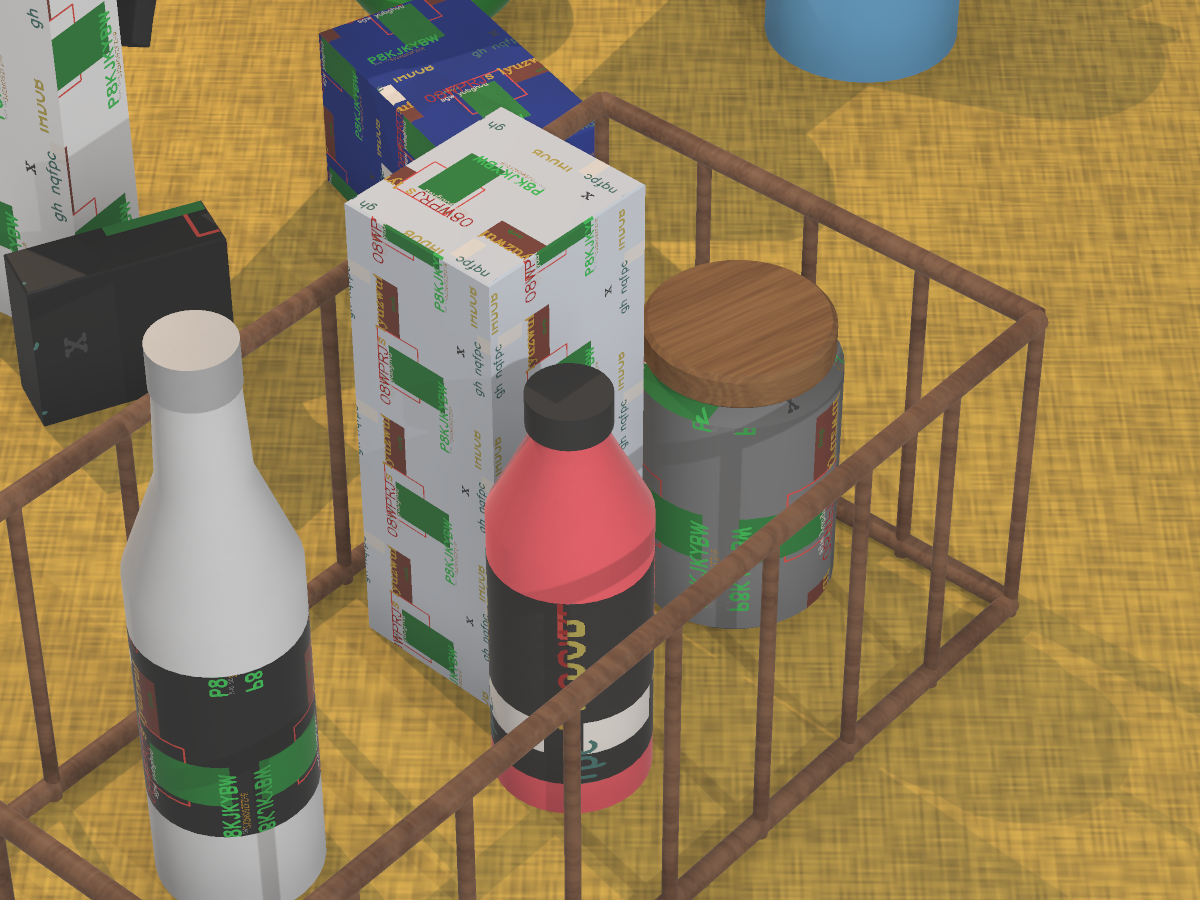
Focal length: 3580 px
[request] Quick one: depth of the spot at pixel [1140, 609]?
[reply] 1.35 m.
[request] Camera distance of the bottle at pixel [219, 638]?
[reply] 1.15 m.
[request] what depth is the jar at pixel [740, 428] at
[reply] 1.27 m.
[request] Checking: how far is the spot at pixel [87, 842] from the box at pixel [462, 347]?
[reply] 0.22 m.
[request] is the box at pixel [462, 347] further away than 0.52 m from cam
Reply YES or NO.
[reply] YES.
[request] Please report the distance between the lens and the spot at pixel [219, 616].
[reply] 1.14 m.
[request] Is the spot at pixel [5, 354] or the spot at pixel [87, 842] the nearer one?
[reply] The spot at pixel [87, 842].
